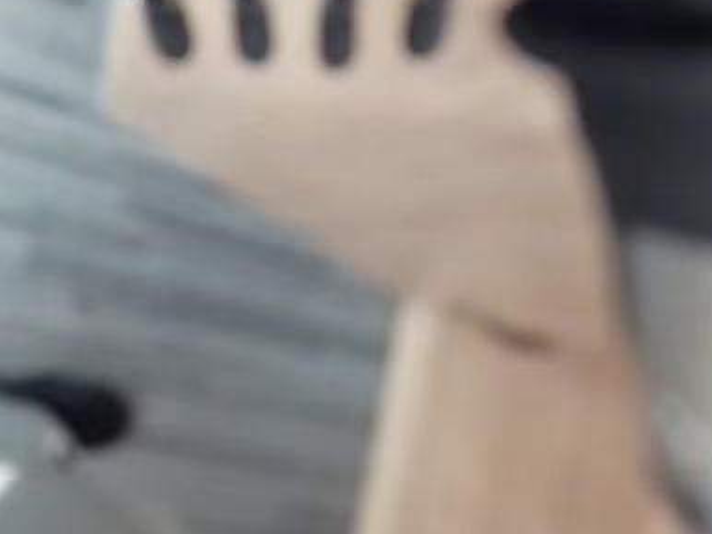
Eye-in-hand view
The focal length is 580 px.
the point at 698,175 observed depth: 10.1 cm.
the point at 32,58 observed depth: 46.7 cm.
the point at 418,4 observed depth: 11.7 cm.
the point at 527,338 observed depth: 48.4 cm.
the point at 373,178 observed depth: 35.9 cm.
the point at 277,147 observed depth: 38.5 cm.
